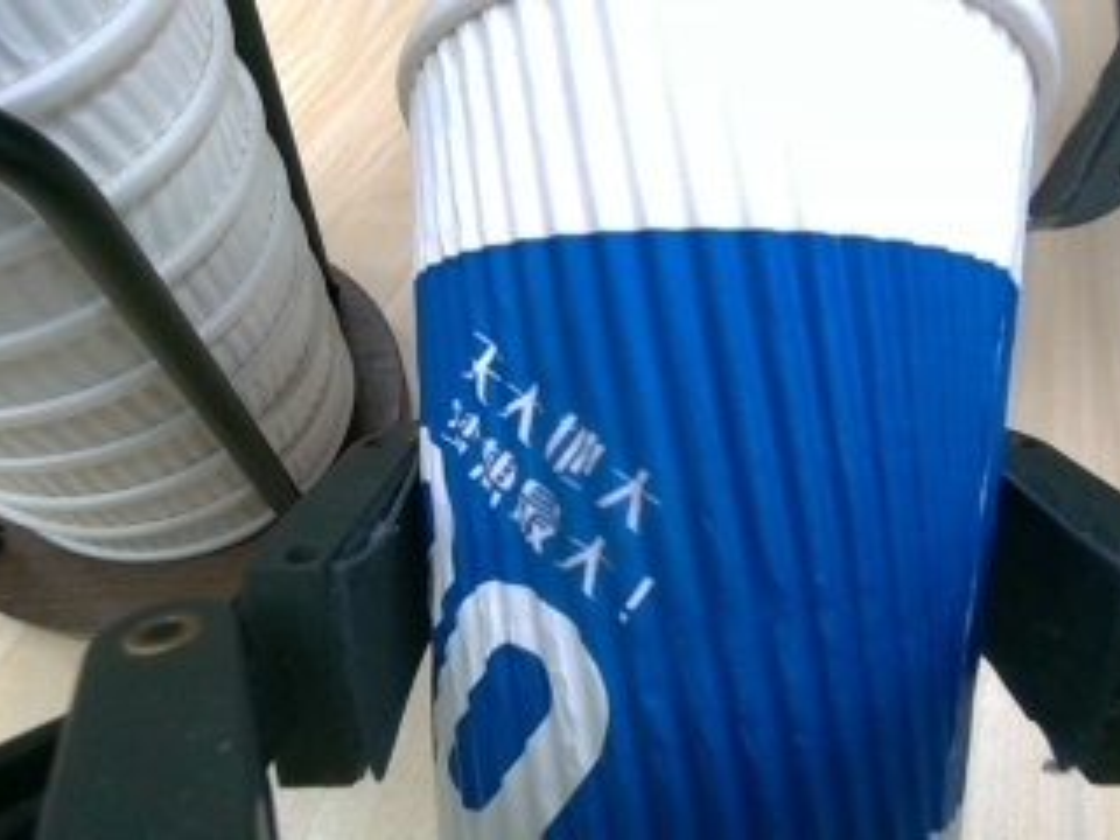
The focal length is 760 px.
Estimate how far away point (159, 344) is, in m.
0.100
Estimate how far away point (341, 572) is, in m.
0.066
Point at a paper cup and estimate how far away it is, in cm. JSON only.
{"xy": [719, 180], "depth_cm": 5.6}
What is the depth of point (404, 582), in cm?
8.0
